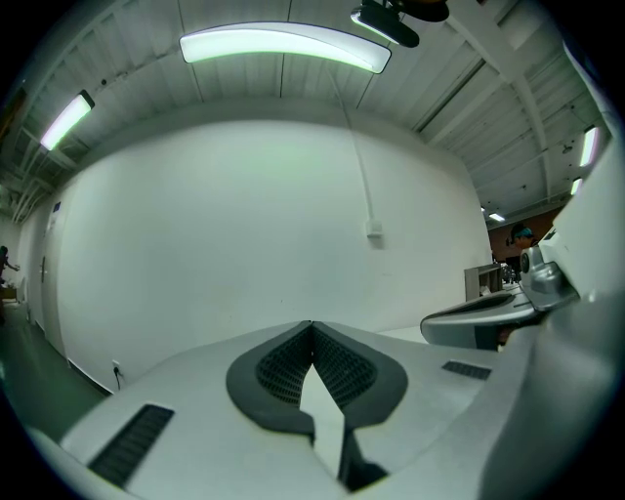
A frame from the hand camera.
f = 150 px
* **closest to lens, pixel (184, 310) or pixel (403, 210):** Pixel (184, 310).
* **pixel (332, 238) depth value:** 76.7 centimetres.
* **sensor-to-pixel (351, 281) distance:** 73.8 centimetres.
